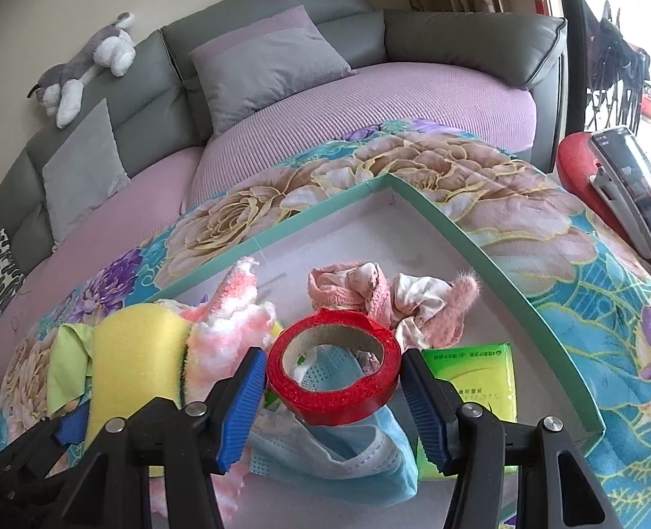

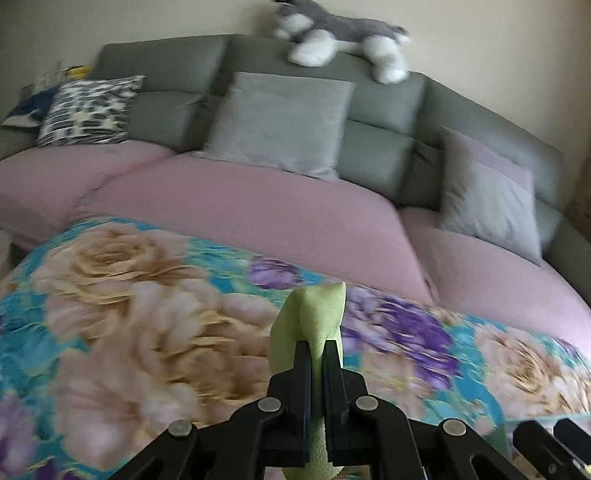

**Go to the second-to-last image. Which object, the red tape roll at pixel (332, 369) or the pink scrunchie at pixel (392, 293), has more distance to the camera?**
pink scrunchie

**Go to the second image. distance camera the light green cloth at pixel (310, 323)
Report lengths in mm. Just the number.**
113

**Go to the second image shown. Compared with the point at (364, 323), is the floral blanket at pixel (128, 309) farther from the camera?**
No

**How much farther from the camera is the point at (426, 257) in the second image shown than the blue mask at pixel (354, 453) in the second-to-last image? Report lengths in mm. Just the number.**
502

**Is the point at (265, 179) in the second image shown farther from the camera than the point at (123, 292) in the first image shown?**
Yes

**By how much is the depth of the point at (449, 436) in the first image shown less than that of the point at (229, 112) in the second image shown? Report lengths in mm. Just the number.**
738

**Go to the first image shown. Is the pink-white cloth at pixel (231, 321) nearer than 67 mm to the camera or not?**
No

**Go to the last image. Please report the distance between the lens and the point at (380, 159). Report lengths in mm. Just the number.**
896

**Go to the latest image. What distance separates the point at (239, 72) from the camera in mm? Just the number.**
887

